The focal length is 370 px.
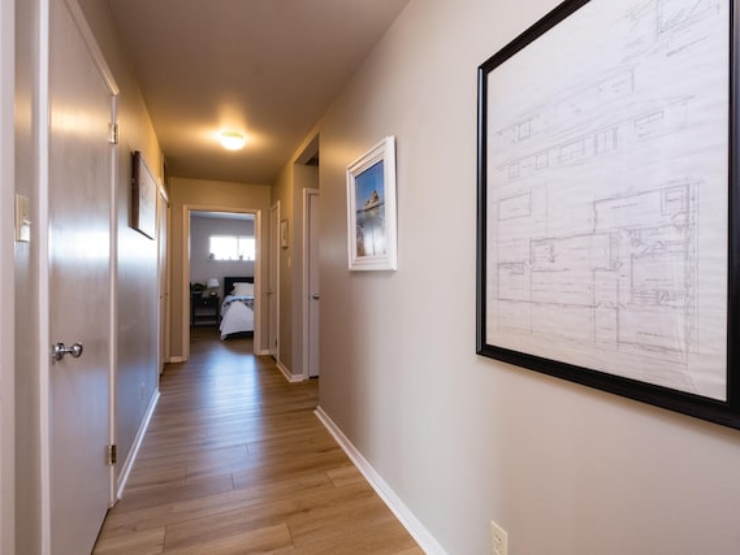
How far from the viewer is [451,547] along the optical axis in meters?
1.46

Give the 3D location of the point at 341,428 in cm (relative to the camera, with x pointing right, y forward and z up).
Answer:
(-20, 263, -106)

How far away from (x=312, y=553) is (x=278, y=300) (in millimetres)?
3473

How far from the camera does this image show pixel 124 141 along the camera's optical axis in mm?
2084

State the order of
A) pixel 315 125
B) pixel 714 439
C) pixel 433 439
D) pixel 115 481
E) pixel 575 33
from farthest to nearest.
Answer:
1. pixel 315 125
2. pixel 115 481
3. pixel 433 439
4. pixel 575 33
5. pixel 714 439

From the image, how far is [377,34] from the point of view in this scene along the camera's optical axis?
202cm

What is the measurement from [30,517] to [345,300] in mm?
1807

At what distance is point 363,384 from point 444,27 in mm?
1865

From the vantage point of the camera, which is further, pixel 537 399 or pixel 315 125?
pixel 315 125

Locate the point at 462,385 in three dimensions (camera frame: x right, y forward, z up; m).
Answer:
(0.34, 1.40, -0.40)

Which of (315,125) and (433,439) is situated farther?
(315,125)

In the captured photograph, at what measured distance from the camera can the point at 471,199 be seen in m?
1.34

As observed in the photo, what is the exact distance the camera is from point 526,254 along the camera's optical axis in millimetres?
1103

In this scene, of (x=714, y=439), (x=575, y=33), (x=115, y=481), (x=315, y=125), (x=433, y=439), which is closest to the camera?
(x=714, y=439)

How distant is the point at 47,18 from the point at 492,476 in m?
1.96

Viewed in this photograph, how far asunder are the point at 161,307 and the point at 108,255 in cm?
282

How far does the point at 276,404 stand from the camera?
3.32 m

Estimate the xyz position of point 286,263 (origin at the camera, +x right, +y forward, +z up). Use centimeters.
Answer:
(-99, 446, 17)

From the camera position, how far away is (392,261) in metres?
1.87

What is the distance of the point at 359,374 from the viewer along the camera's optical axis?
2347 mm

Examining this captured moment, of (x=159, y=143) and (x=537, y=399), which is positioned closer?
(x=537, y=399)

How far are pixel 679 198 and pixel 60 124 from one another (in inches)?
66.6

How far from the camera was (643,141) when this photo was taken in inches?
31.8
